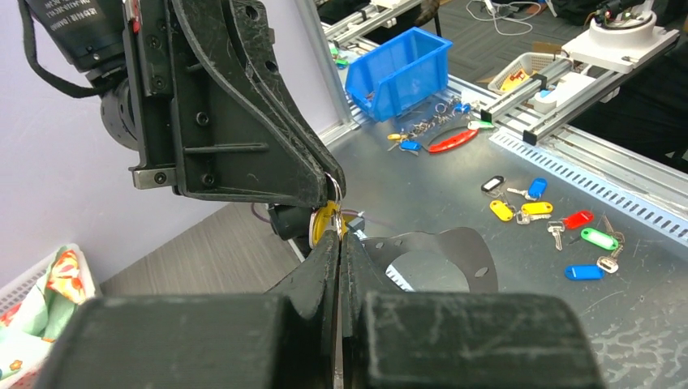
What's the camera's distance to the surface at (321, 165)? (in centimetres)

Estimated at 14 cm.

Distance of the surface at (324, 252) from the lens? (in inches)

5 in.

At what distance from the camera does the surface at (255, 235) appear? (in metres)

That's 0.76 m.

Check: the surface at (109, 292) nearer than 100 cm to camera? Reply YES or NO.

YES

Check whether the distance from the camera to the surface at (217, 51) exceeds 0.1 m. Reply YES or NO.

YES

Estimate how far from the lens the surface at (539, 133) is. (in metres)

Roughly 0.68 m from the viewpoint.

